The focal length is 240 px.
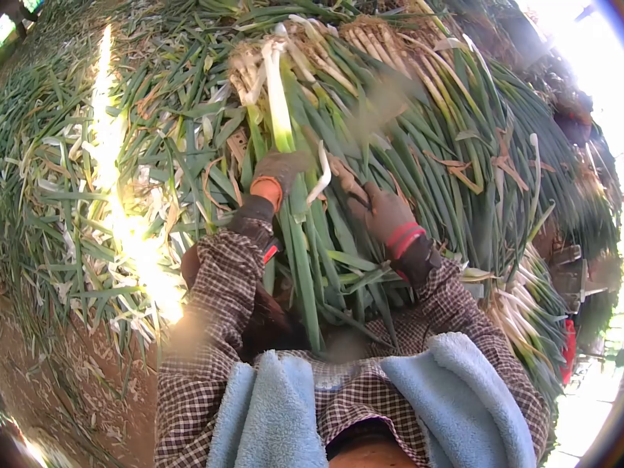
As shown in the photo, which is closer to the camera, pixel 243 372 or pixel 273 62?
pixel 243 372

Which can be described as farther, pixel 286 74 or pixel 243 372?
pixel 286 74

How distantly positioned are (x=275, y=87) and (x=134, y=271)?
2.420ft

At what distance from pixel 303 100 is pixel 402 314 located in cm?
53.4

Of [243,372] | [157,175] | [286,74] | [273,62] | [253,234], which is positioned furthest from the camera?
[157,175]

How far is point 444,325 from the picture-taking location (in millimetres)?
334

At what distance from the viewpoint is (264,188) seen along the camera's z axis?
33.6 cm

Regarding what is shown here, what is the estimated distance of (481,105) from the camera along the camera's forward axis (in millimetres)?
456

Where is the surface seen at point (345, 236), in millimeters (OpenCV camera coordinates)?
(64, 6, 463)

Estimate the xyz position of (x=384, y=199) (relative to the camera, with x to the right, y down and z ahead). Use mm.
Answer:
(121, -56, 385)

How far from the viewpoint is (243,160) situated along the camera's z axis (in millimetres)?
527

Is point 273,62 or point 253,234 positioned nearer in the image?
point 253,234

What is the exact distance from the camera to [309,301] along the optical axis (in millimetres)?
357

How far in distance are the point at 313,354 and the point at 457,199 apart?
475mm

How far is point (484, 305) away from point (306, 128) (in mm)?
705

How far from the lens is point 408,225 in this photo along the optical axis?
1.213ft

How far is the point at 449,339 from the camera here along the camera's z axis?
0.682 ft

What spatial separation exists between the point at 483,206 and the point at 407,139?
10.37 inches

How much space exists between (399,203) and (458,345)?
0.855ft

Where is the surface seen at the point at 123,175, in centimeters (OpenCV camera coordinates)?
(-58.6, -17.8, 55.9)

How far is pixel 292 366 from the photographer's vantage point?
0.23 m

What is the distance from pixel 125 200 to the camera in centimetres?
56.9

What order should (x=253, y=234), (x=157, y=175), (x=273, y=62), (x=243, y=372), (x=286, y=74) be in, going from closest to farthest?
(x=243, y=372), (x=253, y=234), (x=273, y=62), (x=286, y=74), (x=157, y=175)
